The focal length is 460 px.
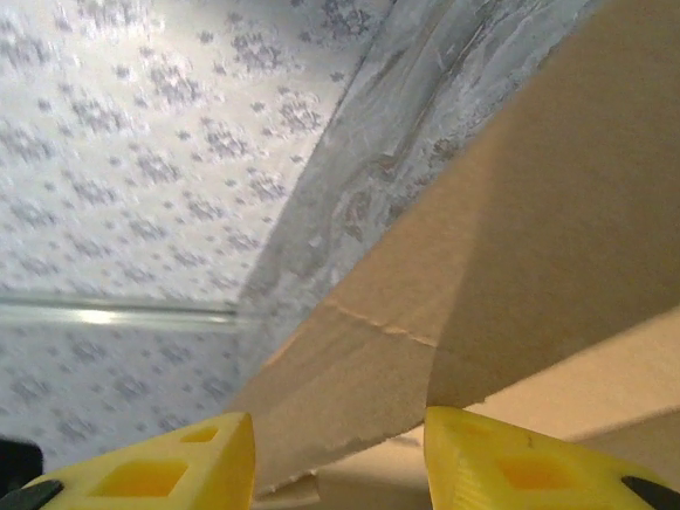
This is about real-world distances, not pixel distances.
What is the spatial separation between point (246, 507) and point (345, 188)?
0.377 m

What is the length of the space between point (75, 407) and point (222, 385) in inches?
8.40

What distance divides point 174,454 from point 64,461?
67.4cm

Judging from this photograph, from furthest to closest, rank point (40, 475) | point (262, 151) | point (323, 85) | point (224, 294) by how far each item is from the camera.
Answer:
point (224, 294) → point (262, 151) → point (323, 85) → point (40, 475)

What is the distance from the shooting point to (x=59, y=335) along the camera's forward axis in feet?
2.250

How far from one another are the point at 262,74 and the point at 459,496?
0.440 meters

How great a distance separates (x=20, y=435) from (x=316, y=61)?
1.992 ft

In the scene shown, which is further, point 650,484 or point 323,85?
point 323,85

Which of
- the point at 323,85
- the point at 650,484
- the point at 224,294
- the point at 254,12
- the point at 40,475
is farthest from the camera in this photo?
the point at 224,294

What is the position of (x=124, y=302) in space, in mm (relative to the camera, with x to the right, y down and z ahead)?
(-347, 77, 730)

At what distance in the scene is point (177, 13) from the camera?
0.385m

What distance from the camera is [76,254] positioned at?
621mm

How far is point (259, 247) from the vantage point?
0.675 m

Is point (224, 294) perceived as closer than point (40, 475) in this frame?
No

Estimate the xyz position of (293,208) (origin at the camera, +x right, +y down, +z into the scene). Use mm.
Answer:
(-59, -58, 577)

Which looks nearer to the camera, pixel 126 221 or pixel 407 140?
pixel 407 140

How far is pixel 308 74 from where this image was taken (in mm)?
452

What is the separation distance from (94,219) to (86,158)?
10.5cm

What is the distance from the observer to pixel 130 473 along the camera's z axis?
0.229 feet

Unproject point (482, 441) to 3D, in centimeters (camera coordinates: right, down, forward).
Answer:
(2.4, 3.1, 7.6)

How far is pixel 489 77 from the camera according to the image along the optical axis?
281 mm

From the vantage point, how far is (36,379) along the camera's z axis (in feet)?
2.097

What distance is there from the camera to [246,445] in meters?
0.086
